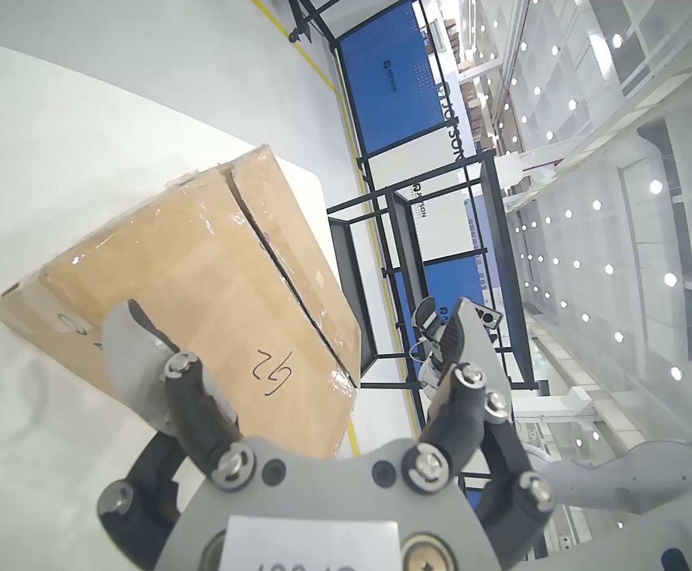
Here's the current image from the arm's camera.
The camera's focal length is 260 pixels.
The estimated depth of the point at (501, 259) from the camera is 0.9 m.
The estimated depth of the point at (311, 159) from the camera is 2.1 m.
The estimated depth of the point at (328, 192) from the camera is 2.3 m.
The estimated depth of the point at (579, 345) from the camera is 4.4 m.
The estimated depth of the point at (170, 70) from the camera is 1.1 m.
